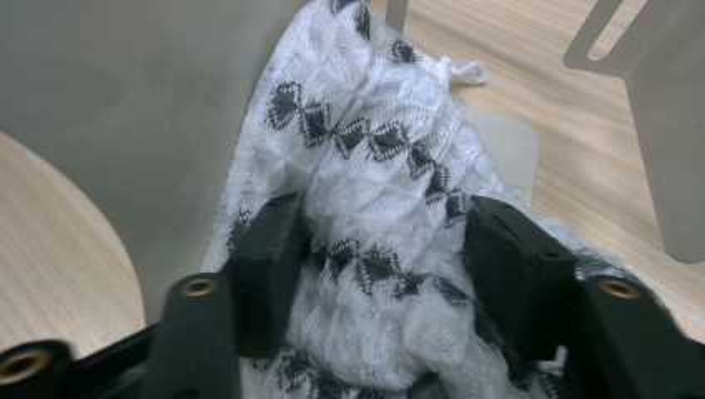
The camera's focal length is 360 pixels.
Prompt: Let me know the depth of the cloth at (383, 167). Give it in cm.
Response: 9.4cm

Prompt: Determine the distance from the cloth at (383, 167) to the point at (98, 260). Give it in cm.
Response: 9.0cm

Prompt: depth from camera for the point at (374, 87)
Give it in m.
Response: 0.102m

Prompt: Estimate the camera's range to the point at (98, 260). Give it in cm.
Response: 10.9cm

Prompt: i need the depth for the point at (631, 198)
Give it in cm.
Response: 12.9cm

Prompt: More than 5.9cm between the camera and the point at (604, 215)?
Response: Yes

